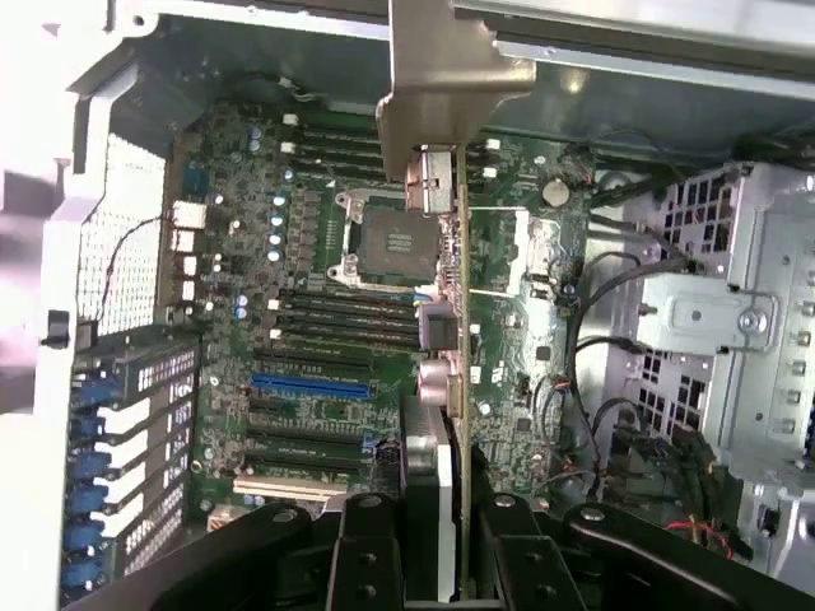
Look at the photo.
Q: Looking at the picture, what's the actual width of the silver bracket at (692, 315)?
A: 48 mm
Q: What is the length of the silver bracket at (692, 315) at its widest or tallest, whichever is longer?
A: 86 mm
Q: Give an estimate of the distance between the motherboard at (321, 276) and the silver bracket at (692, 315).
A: 254 mm
